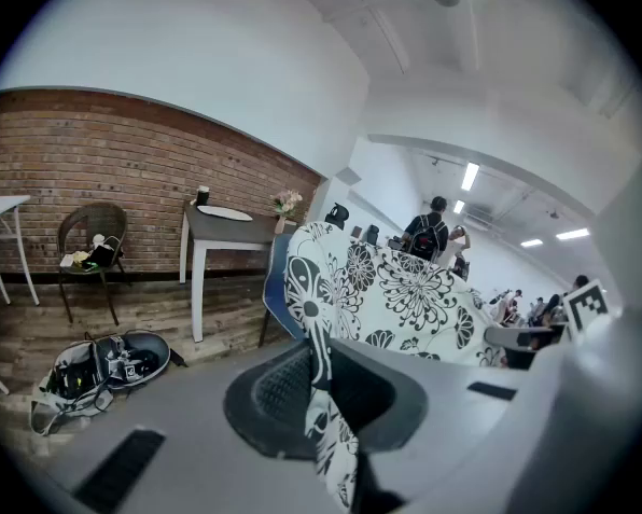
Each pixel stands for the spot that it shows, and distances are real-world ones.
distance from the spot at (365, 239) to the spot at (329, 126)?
Around 2.59 m
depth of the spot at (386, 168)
Around 2.79 m
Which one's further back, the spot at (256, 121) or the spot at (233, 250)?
The spot at (233, 250)
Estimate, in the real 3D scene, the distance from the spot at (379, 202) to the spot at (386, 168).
Around 0.68 m
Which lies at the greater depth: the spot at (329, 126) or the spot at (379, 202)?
The spot at (379, 202)
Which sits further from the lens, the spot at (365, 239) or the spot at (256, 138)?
The spot at (365, 239)
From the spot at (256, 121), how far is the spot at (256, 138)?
Around 0.15 m
